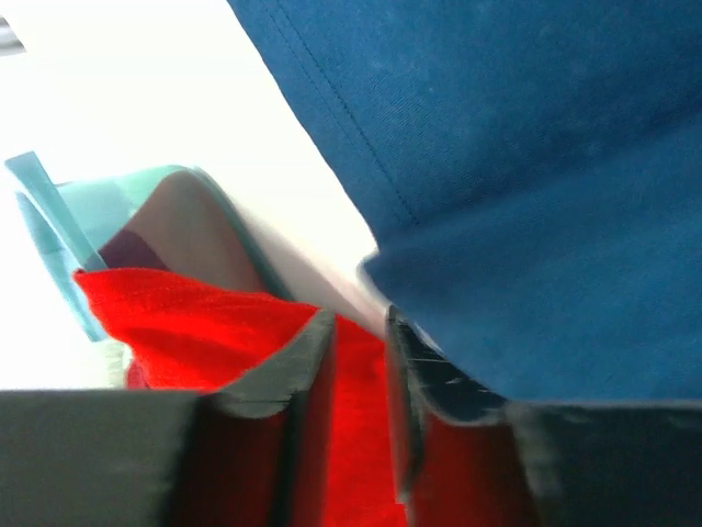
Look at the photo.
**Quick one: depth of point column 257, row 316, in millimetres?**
178 millimetres

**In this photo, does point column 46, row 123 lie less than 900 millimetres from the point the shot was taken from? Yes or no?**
Yes

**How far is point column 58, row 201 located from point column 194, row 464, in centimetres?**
19.7 centimetres

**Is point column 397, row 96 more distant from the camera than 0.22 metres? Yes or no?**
No

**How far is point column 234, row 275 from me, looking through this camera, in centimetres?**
24.2 centimetres

